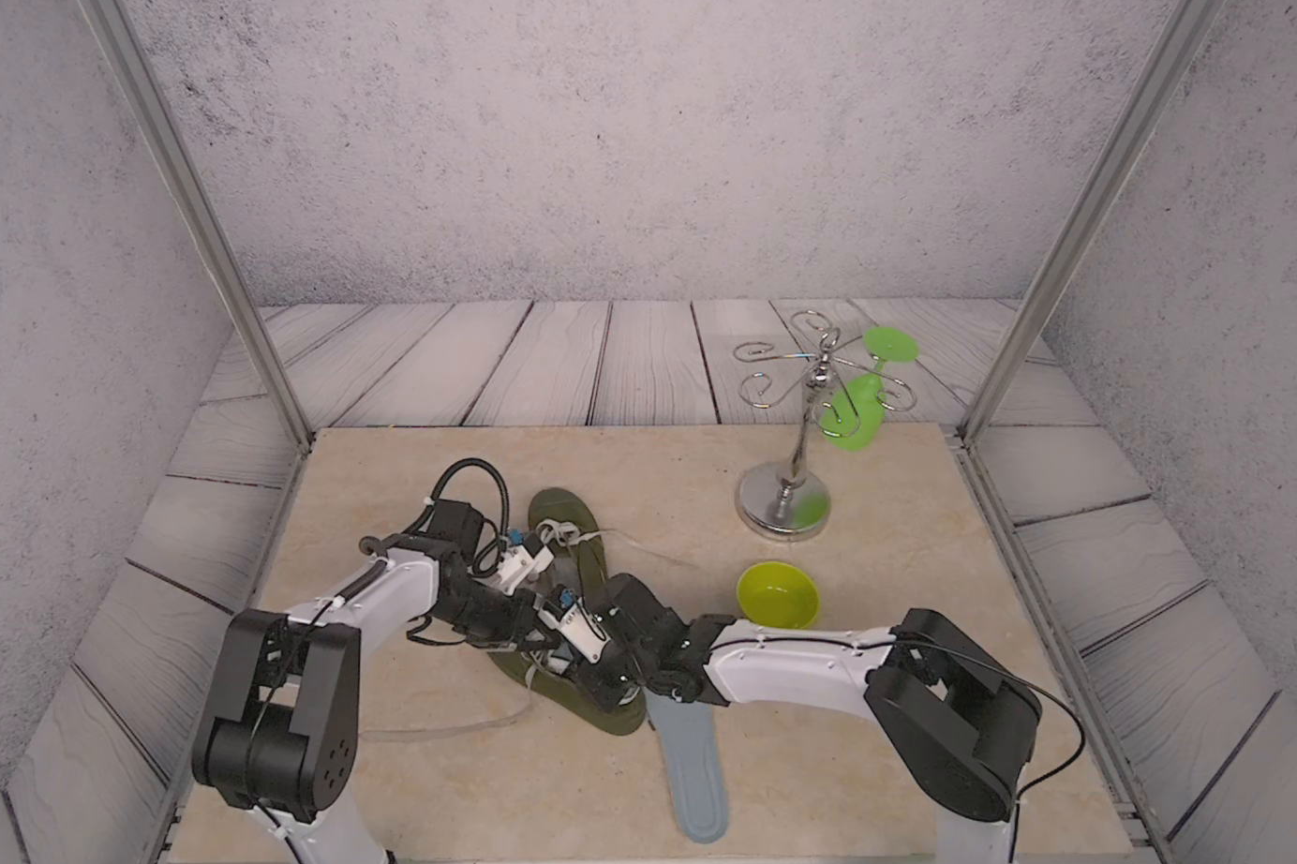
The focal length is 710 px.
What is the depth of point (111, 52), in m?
0.789
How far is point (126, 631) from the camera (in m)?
0.809
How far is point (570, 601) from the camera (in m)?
0.801
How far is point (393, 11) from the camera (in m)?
0.793
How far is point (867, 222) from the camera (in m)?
0.990
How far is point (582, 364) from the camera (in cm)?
116.4
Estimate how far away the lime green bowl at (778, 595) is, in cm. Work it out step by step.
Edges: (737, 595), (820, 595)
Actual size ≈ 11.4 cm
Size in pixels = 820 - 737 = 83 px
Distance from the camera = focal length * actual size / size in pixels = 710 * 11.4 / 83 = 97.5 cm
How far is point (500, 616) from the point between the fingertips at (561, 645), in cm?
11.0
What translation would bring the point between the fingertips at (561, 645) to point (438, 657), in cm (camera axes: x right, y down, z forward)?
-17.3, 3.6, 8.5
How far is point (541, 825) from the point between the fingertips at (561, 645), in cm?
20.6
